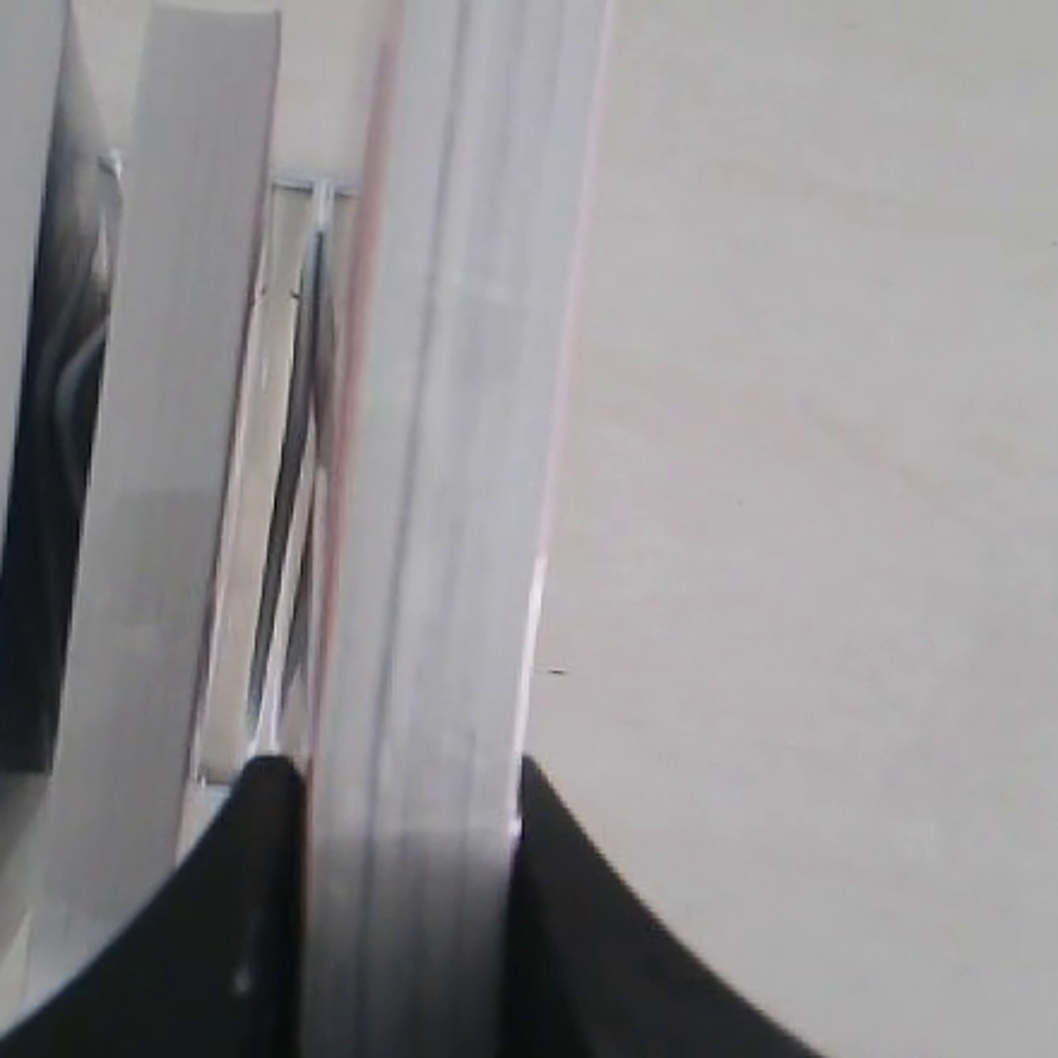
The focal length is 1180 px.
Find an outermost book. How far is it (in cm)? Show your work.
Pixel: (460, 434)
Opposite edges: (339, 565), (540, 585)
Apparent span = √((540 - 339)² + (585 - 565)²) = 202 px
Physical span ≈ 1.5 cm
Depth = focal length · physical span / apparent span = 1180 · 1.5 / 202 = 8.8 cm
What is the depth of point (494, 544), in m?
0.085
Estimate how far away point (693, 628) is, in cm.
37.7
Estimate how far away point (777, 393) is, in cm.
38.1
